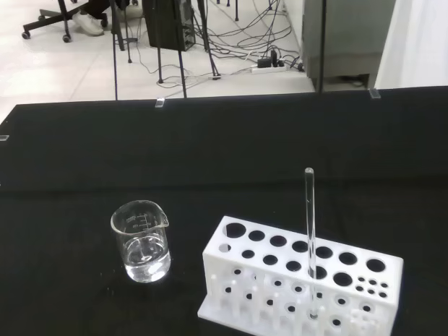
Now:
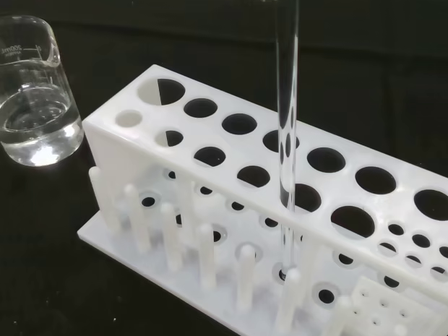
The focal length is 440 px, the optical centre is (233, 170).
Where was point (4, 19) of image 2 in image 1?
[133, 202]
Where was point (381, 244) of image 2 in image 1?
[356, 287]
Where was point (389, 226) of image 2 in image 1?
[358, 278]
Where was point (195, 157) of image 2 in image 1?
[263, 261]
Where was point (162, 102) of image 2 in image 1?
[235, 236]
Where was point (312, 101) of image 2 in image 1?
[299, 215]
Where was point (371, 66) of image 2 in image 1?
[327, 187]
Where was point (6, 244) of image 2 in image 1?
[153, 330]
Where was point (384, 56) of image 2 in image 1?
[333, 179]
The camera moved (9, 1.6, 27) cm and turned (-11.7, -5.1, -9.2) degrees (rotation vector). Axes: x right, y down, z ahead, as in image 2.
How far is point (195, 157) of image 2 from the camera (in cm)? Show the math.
Same point in image 1: (263, 261)
Lens distortion: small
Without the rotation = (263, 261) rotated by (11.7, 5.1, 9.2) degrees = (294, 177)
Shift in x = 294 - 195 = 99 px
Pixels from centre = 294 - 233 = 61 px
Depth = (focal length × move right - pixels from centre × move ahead) / shift = (440 × 9 - 61 × 27) / 99 = (3960 - 1647) / 99 = 2313 / 99 = 23.4 cm
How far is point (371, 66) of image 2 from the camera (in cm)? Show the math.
Same point in image 1: (327, 187)
Lens distortion: small
Without the rotation = (327, 187) rotated by (11.7, 5.1, 9.2) degrees = (373, 115)
Shift in y = 115 - 66 = 49 px
Pixels from centre = 115 - 170 = -55 px
Depth = (focal length × move down - pixels from centre × move ahead) / shift = (440 × 1.6 - (-55) × 27) / 49 = (704 - (-1485)) / 49 = 2189 / 49 = 44.7 cm
